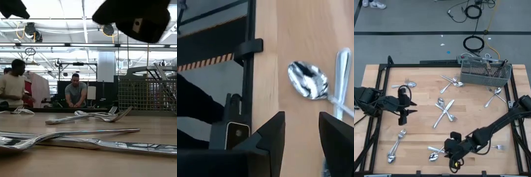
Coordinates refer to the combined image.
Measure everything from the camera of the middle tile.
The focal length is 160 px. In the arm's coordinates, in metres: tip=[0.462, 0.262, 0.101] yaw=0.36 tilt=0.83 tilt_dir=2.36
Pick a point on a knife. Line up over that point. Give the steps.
Knife: at (341, 78)
Spot straight below the gripper: (330, 131)
Error right in the picture: about 0.021 m
Error up in the picture: about 0.066 m
Picture right, in the arm's axes = (cos(yaw), sin(yaw)) = (cos(0.36), sin(0.36)) = (0.936, 0.352)
Picture up, in the arm's axes = (-sin(yaw), cos(yaw)) = (-0.352, 0.936)
Move = error right * picture right + error up * picture up = 0.021 * (0.936, 0.352) + 0.066 * (-0.352, 0.936) = (-0.004, 0.069) m
New position = tip + move = (0.462, 0.262) + (-0.004, 0.069) = (0.458, 0.331) m
Length of the move = sqrt((-0.004)^2 + 0.069^2) = 0.069 m
Lined up to begin with (within 0.02 m)? 0.069 >= 0.02, so no
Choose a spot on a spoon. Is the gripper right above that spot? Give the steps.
Spoon: at (308, 80)
Spot straight below the gripper: (330, 131)
Error right in the picture: about -0.019 m
Error up in the picture: about 0.063 m
Picture right, in the arm's axes = (cos(yaw), sin(yaw)) = (cos(0.36), sin(0.36)) = (0.936, 0.352)
Picture up, in the arm's axes = (-sin(yaw), cos(yaw)) = (-0.352, 0.936)
Move = error right * picture right + error up * picture up = -0.019 * (0.936, 0.352) + 0.063 * (-0.352, 0.936) = (-0.040, 0.052) m
New position = tip + move = (0.462, 0.262) + (-0.040, 0.052) = (0.422, 0.314) m
Length of the move = sqrt((-0.040)^2 + 0.052^2) = 0.066 m
Lined up (within 0.02 m)? 0.066 >= 0.02, so no
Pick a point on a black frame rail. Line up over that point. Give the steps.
Black frame rail: at (250, 54)
Spot straight below the gripper: (330, 131)
Error right in the picture: about -0.122 m
Error up in the picture: about 0.136 m
Picture right, in the arm's axes = (cos(yaw), sin(yaw)) = (cos(0.36), sin(0.36)) = (0.936, 0.352)
Picture up, in the arm's axes = (-sin(yaw), cos(yaw)) = (-0.352, 0.936)
Move = error right * picture right + error up * picture up = -0.122 * (0.936, 0.352) + 0.136 * (-0.352, 0.936) = (-0.162, 0.084) m
New position = tip + move = (0.462, 0.262) + (-0.162, 0.084) = (0.300, 0.346) m
Length of the move = sqrt((-0.162)^2 + 0.084^2) = 0.182 m
Lined up to begin with (within 0.02 m)? 0.182 >= 0.02, so no
